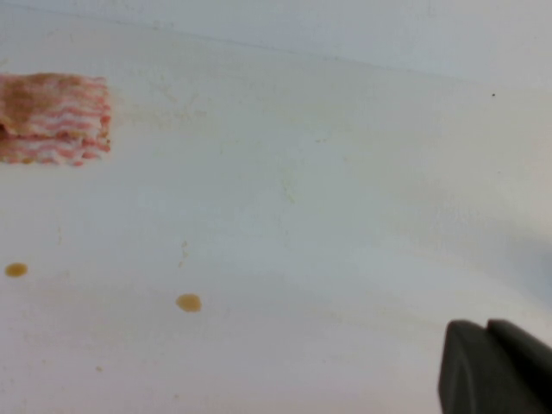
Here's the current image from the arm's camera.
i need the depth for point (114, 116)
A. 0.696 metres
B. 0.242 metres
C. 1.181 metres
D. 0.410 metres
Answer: D
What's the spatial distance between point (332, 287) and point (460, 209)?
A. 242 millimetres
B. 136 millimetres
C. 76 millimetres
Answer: B
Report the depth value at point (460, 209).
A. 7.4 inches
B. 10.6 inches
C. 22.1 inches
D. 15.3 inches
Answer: D
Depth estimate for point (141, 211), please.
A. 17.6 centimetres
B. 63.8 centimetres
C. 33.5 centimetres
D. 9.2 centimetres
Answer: C
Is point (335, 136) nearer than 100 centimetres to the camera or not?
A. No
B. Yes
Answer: B
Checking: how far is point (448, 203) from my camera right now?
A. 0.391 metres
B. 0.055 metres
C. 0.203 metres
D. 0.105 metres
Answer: A
